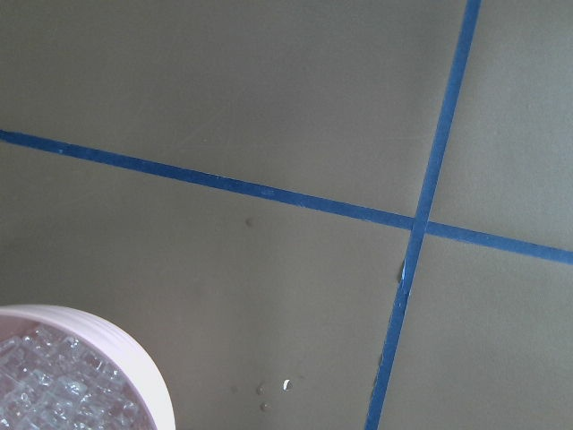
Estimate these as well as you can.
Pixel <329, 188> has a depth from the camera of 12.7 in.
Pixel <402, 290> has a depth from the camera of 12.8 in.
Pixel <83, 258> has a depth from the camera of 13.1 in.
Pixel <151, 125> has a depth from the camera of 12.8 in.
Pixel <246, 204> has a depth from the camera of 12.8 in.
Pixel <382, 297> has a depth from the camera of 12.8 in.
